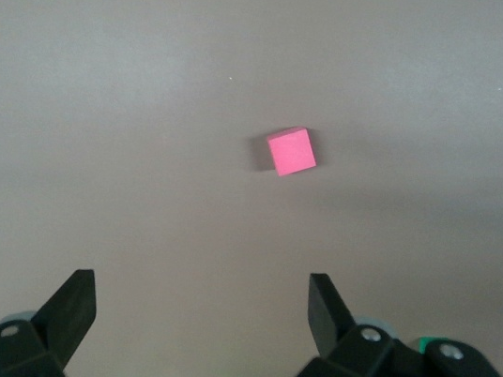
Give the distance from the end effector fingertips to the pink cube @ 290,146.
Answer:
About 41.9 cm straight-line.
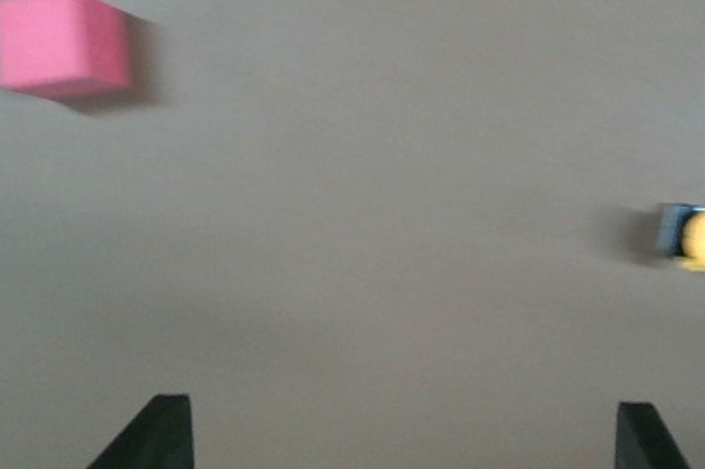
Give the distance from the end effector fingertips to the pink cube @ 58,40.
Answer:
About 41.5 cm straight-line.
